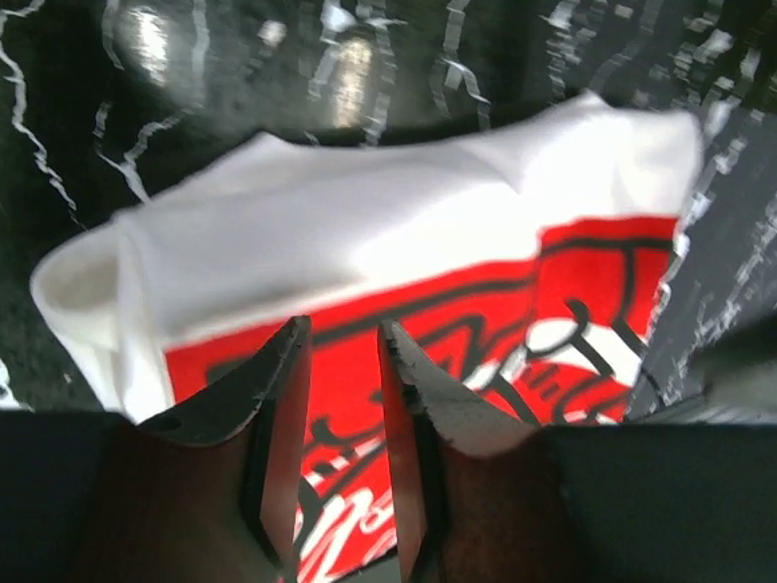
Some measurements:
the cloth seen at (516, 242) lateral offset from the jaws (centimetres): right by 6
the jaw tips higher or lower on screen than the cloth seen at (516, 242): lower
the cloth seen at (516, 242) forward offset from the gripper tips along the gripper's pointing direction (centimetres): 5
